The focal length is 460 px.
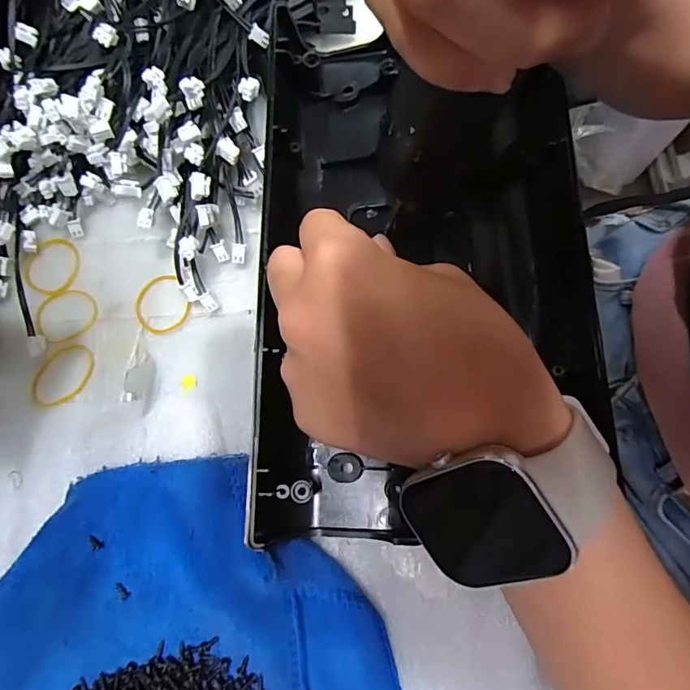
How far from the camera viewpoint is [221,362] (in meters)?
0.224

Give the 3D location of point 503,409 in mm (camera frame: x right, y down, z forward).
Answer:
(47, 19, 136)

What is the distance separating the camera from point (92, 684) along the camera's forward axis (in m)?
0.184

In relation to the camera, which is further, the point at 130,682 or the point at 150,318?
the point at 150,318

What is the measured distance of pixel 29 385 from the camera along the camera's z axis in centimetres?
22.2

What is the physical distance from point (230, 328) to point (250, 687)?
0.153m

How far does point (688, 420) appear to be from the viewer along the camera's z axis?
0.288 m

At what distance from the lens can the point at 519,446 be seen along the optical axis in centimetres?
13.4

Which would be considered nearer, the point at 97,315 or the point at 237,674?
the point at 237,674

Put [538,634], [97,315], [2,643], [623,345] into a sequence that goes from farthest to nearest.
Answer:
[623,345]
[97,315]
[2,643]
[538,634]

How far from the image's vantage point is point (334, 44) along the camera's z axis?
267 mm

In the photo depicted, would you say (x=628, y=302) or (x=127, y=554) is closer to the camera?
(x=127, y=554)

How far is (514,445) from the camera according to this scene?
0.134 m

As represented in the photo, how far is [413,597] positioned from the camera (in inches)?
7.51

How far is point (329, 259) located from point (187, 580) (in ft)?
0.486

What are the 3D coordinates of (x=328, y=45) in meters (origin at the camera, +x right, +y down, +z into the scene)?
(-0.010, -0.174, 0.268)

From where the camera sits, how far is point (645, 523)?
350mm

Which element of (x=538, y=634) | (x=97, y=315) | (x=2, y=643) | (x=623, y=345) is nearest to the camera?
(x=538, y=634)

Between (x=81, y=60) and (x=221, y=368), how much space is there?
0.170m

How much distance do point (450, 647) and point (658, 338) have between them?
0.247 meters

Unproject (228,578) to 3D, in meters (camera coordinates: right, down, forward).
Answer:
(-0.049, 0.097, 0.191)

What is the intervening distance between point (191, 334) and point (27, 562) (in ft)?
0.378

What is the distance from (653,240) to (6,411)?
447 mm
